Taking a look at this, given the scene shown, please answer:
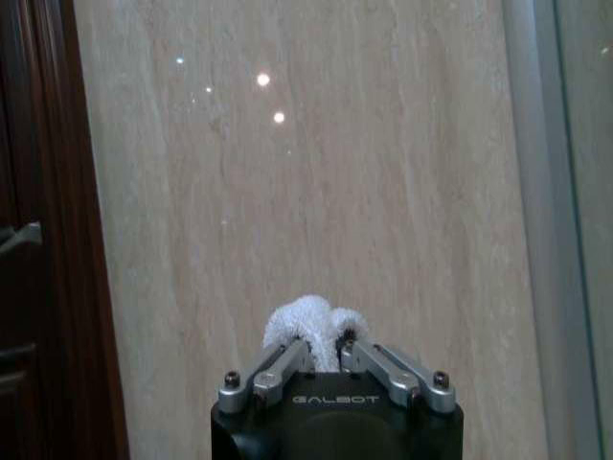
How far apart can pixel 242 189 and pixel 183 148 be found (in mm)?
81

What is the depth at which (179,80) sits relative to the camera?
1.222ft

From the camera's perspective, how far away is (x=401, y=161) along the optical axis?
0.369 metres

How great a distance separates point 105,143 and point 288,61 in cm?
23.6

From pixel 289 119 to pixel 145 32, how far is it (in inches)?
7.46

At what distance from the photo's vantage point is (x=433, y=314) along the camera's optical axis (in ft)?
1.215

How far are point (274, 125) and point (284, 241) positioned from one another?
10.5 cm

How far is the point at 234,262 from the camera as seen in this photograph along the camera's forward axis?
37.5cm

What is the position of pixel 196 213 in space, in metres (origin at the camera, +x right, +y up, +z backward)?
(-0.134, 0.019, -0.376)

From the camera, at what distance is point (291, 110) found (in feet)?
1.218

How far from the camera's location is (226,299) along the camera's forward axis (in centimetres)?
37.5

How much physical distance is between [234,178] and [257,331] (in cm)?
13.9

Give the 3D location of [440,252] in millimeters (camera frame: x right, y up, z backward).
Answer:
(158, -17, -370)

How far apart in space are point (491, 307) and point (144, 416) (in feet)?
1.425

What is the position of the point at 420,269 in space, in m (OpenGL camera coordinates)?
(0.135, -0.032, -0.371)

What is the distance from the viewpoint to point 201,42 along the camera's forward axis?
1.214 feet

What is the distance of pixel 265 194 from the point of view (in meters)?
0.373

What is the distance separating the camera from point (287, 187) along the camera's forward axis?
373mm
